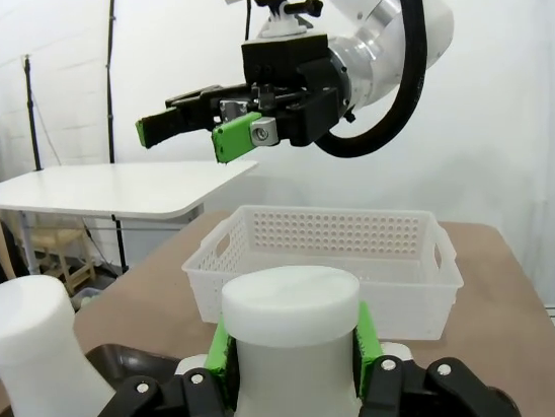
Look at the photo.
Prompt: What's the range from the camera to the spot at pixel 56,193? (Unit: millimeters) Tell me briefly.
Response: The distance between the lens and the spot at pixel 56,193 is 1126mm.

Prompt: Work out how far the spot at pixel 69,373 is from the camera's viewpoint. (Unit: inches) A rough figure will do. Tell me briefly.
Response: The estimated depth of the spot at pixel 69,373 from the camera is 5in.

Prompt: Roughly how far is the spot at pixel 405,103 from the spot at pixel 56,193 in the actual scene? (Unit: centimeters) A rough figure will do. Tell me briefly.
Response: The distance from the spot at pixel 405,103 to the spot at pixel 56,193 is 121cm.

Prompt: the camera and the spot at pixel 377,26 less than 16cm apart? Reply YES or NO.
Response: NO

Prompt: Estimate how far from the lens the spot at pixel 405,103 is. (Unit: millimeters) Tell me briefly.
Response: The camera sees the spot at pixel 405,103 at a depth of 295mm.

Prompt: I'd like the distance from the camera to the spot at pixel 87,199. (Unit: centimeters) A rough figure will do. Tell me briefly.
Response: The spot at pixel 87,199 appears at a camera distance of 100cm.

